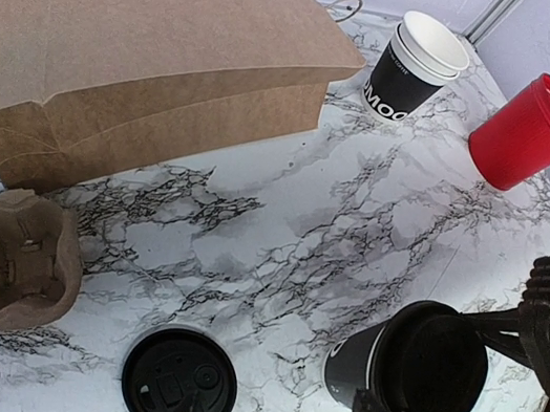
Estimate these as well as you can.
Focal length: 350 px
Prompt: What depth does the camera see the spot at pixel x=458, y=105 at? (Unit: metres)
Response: 0.502

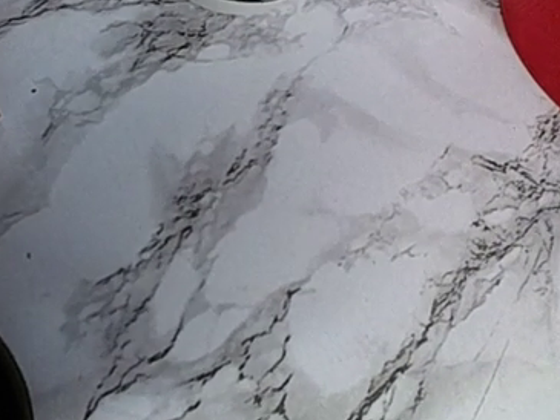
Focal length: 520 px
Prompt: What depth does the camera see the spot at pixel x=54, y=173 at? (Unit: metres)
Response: 0.162

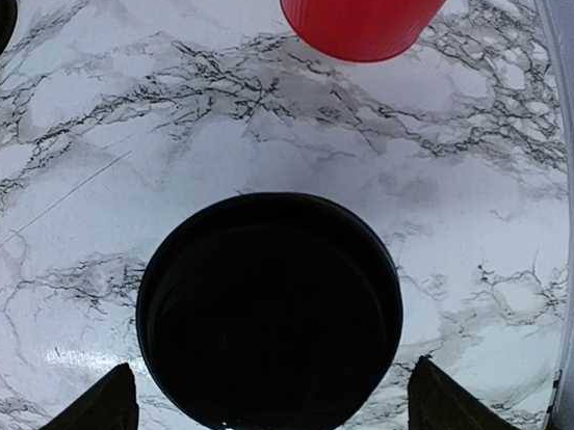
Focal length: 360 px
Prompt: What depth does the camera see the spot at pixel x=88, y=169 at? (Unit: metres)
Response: 0.217

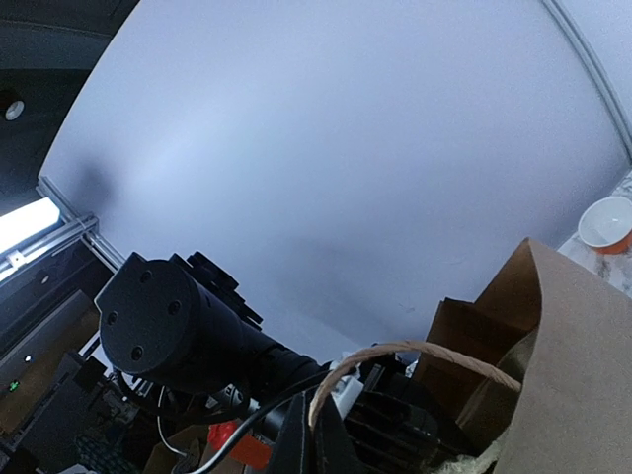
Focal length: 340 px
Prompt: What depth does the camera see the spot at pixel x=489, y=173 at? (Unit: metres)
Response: 0.576

